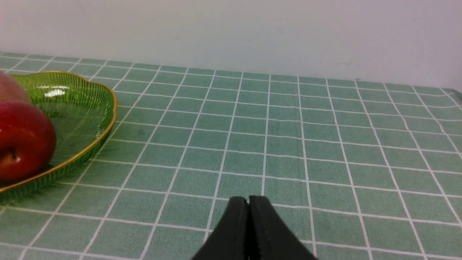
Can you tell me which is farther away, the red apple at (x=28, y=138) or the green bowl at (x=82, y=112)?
green bowl
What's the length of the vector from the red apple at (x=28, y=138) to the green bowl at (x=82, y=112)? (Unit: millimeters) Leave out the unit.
140
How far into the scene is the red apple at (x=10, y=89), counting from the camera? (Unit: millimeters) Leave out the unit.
356
